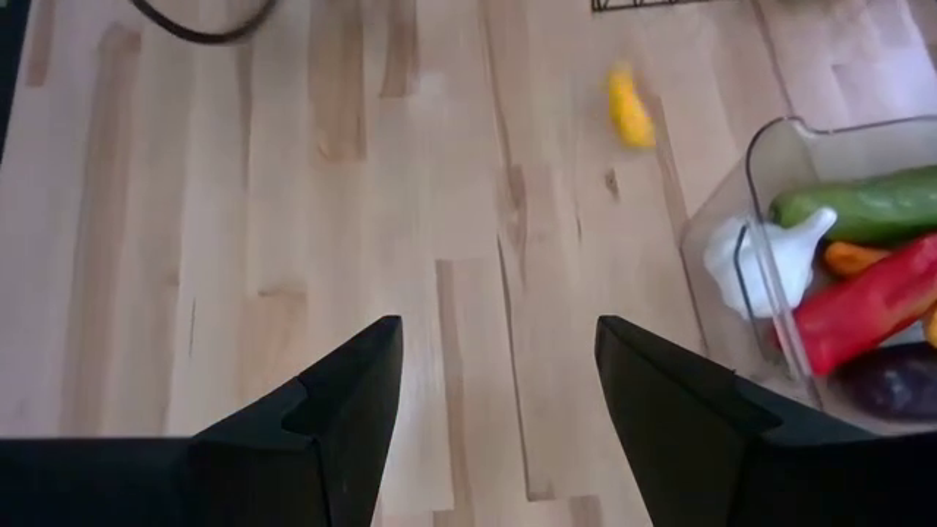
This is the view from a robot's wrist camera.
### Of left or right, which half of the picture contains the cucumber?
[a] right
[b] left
[a] right

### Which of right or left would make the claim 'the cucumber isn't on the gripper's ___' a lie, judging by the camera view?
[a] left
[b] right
[b] right

